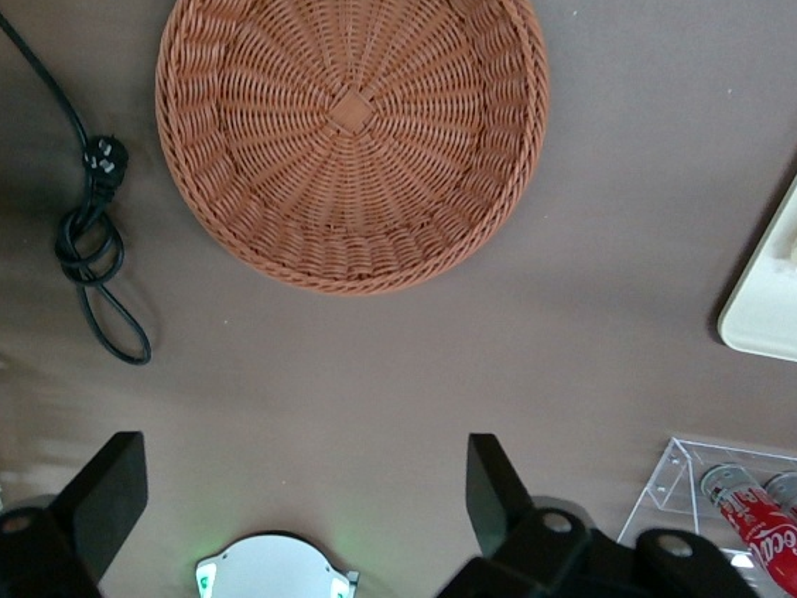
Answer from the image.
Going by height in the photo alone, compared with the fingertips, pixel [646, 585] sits lower.
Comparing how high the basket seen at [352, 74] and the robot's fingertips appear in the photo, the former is higher.
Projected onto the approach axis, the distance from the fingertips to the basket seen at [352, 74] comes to 30.5 cm.
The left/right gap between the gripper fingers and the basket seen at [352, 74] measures 1.5 cm to the right.
